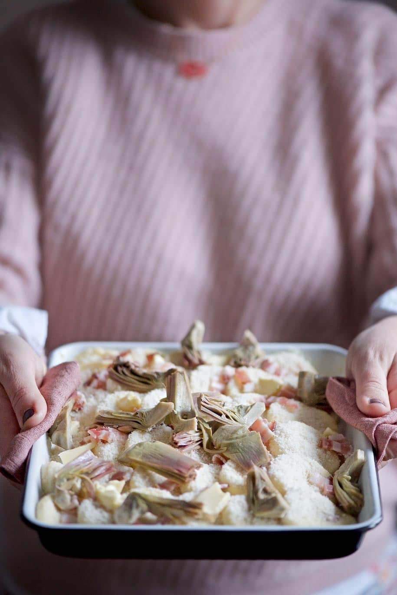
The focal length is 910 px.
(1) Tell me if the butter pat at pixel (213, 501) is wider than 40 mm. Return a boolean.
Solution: false
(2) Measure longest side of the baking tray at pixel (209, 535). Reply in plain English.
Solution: Best guess, 268 mm.
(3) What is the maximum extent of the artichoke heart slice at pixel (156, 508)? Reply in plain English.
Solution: Estimated 62 mm.
